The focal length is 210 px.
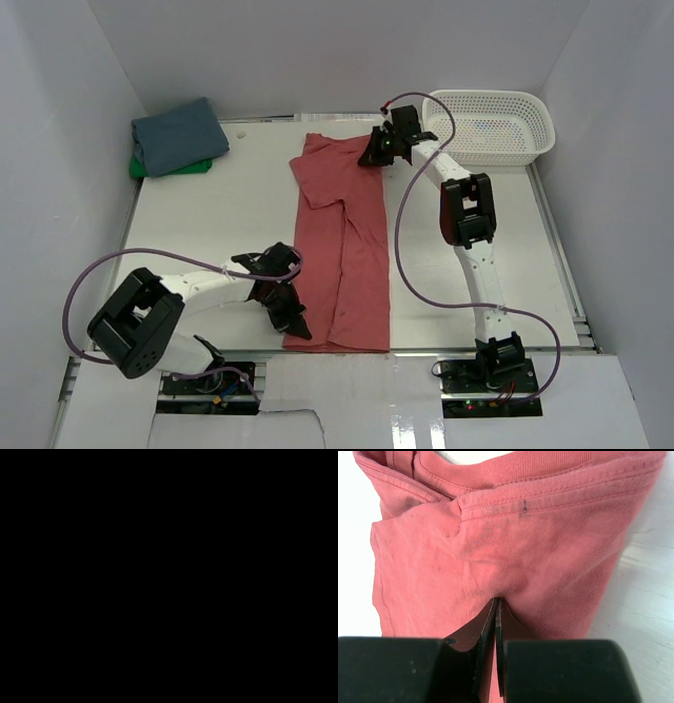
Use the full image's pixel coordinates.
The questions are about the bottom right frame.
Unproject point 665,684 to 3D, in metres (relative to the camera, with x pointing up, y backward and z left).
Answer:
(-0.050, -0.098, -0.077)

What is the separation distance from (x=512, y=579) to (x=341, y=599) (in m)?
0.393

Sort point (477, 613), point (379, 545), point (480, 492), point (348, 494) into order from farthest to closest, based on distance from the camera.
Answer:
point (348, 494), point (379, 545), point (477, 613), point (480, 492)

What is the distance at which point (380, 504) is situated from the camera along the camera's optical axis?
0.697 feet

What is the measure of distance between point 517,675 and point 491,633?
0.187 ft

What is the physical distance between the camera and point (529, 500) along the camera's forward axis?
116 millimetres

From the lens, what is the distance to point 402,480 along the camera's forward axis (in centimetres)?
16.0

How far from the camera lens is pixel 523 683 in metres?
0.030

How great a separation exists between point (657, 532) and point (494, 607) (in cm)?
9.0

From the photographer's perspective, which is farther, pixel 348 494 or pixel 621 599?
pixel 348 494

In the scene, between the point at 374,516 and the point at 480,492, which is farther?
the point at 374,516

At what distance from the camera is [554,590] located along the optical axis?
0.390ft

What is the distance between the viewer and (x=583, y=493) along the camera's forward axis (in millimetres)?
101

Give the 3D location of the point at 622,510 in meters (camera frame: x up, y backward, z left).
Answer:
(0.032, -0.094, -0.054)

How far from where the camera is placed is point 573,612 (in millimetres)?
118

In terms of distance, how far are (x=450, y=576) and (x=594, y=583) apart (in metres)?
0.107

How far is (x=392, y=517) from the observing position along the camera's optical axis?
20.8 cm
